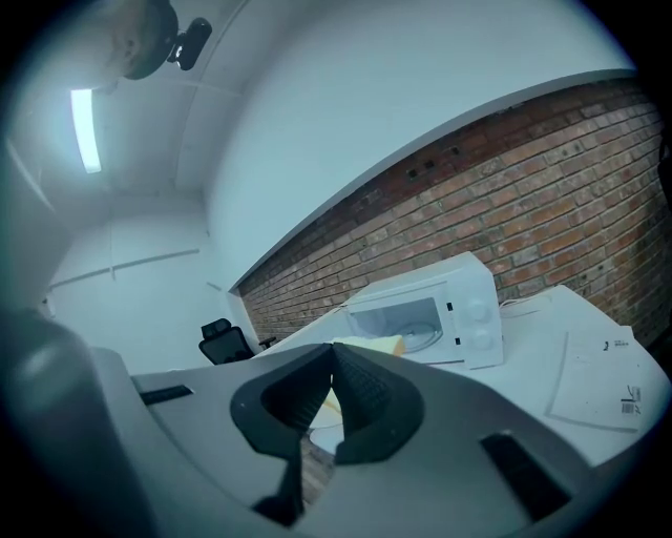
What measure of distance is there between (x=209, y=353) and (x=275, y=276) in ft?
3.606

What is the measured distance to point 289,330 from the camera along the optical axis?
54.27 inches

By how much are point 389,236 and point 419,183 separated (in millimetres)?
260

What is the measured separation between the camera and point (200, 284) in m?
1.747

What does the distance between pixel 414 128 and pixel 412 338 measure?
0.726 m

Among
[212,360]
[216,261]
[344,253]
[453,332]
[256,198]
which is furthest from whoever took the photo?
[216,261]

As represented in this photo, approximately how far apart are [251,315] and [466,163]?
7.983 ft

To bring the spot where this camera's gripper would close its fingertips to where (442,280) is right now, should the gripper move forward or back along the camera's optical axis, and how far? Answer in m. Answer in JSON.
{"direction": "forward", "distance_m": 0.237}

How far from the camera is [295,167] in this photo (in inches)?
28.73

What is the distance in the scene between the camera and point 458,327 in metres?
0.319

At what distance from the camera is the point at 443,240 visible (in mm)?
553

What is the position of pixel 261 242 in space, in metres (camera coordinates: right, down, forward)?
(-0.530, -0.178, 1.057)

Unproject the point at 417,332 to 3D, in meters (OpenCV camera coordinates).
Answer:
(0.300, 0.244, 0.533)

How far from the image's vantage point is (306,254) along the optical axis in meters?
1.026

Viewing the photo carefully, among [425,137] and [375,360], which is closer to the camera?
[375,360]

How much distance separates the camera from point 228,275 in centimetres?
171.8

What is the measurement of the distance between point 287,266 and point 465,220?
111.5 centimetres

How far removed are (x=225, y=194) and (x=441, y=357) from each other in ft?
6.633

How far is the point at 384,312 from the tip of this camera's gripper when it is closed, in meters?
0.661

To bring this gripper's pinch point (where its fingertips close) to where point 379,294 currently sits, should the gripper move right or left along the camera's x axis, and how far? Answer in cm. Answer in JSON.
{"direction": "right", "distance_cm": 13.9}

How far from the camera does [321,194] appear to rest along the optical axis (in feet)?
2.213

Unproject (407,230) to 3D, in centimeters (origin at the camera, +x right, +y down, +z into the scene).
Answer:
(30.0, -15.5, 63.1)

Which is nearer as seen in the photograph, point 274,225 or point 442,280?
point 442,280

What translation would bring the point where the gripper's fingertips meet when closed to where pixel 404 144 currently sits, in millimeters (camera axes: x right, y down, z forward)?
(235, -466, 326)

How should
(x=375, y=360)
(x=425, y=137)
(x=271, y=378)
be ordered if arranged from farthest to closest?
1. (x=425, y=137)
2. (x=375, y=360)
3. (x=271, y=378)

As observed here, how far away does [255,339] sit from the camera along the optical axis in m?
1.992

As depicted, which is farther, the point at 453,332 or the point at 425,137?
the point at 425,137
